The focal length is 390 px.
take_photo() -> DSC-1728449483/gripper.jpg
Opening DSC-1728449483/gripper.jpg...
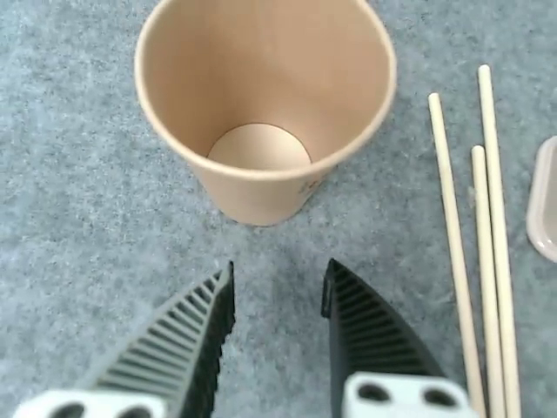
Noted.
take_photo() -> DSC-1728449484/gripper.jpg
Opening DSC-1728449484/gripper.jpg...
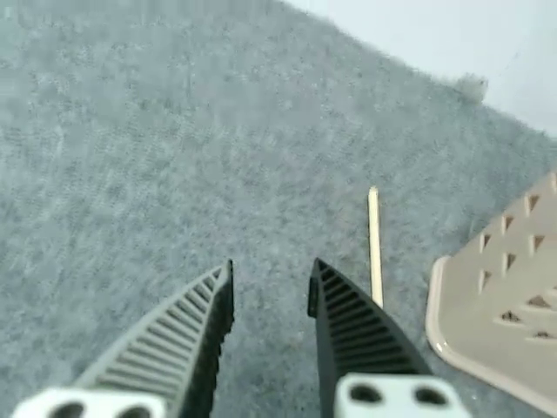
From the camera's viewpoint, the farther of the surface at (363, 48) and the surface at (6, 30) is the surface at (363, 48).
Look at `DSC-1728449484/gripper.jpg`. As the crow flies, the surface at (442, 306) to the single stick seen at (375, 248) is 5 centimetres.
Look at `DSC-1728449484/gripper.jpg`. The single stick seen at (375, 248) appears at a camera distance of 25 centimetres.
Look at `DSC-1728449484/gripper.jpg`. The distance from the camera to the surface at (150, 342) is 9 centimetres.
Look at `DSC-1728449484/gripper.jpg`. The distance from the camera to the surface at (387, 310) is 23 centimetres.
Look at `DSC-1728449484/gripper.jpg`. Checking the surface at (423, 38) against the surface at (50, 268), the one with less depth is the surface at (50, 268).
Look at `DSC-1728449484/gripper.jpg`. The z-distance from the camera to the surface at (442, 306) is 22 centimetres.
